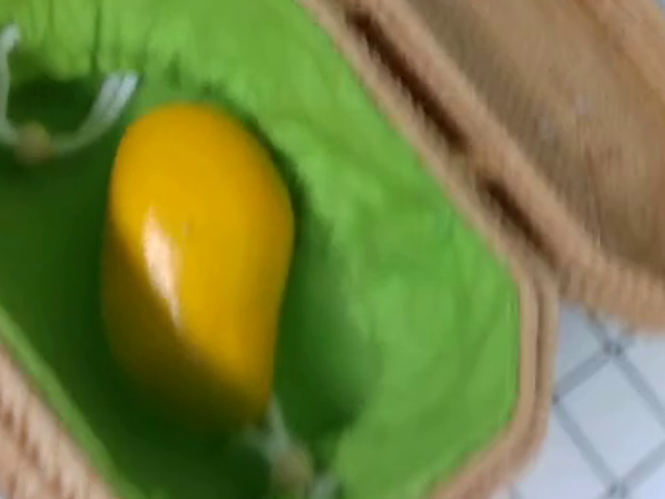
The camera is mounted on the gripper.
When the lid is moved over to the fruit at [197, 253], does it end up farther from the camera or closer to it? Closer
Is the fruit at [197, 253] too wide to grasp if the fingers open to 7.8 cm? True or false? False
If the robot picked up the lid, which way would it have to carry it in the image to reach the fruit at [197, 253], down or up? Down
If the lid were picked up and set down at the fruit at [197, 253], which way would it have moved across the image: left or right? Left
